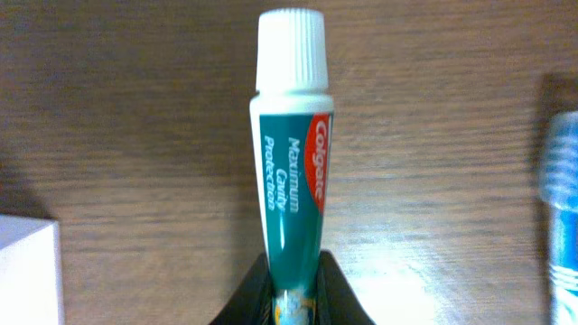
[request] Depth reading at the point at (387,223)? (in cm)
[reply] The point at (387,223) is at a depth of 12.2cm.
[request] How far are the point at (565,103) and the point at (387,223) from each other? (in cm)
[reply] The point at (565,103) and the point at (387,223) sit about 8.2cm from each other.
[request] From where this photo was taken, how far away is the point at (424,141)? (in cm)
[reply] Relative to the camera, the point at (424,141) sits at a depth of 11.5cm.
[request] Tell me the distance from the camera to the point at (396,119). (in cm)
[reply] The point at (396,119) sits 11.4cm from the camera.
